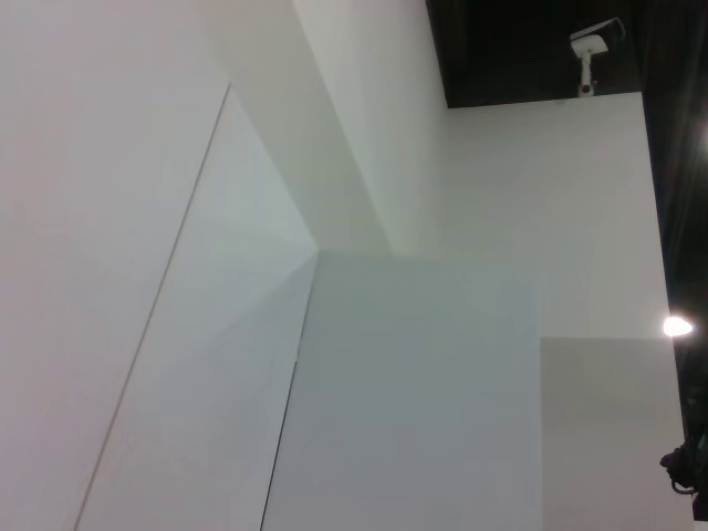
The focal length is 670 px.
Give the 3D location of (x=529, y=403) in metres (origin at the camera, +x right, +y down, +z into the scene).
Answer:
(0.273, 0.202, 1.015)

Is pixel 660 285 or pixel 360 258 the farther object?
pixel 660 285

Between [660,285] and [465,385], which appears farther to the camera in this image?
[660,285]

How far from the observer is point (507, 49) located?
2.700 m

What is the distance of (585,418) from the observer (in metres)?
1.935

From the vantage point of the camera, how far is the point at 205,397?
823 mm

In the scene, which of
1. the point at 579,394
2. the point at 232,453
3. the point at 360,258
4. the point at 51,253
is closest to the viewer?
the point at 51,253

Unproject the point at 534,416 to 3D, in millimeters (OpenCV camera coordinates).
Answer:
(278, 219, 1003)

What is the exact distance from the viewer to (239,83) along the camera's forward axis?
95.9 centimetres

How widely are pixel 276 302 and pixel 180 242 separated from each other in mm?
283

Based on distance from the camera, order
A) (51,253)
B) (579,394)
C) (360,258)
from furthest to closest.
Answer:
(579,394) > (360,258) > (51,253)

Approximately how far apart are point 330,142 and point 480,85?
1601mm

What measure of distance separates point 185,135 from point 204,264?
0.517 ft

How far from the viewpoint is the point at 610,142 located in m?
2.486

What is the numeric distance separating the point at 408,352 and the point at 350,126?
0.610 meters

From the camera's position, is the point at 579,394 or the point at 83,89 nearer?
the point at 83,89

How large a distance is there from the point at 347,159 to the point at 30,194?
953 mm

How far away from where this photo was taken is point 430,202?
7.657 ft

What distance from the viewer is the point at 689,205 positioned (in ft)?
13.280

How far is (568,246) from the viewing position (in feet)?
7.450

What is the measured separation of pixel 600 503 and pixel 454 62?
173.8cm

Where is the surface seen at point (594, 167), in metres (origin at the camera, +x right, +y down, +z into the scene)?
(0.888, -0.363, 2.435)

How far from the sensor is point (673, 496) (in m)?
1.766
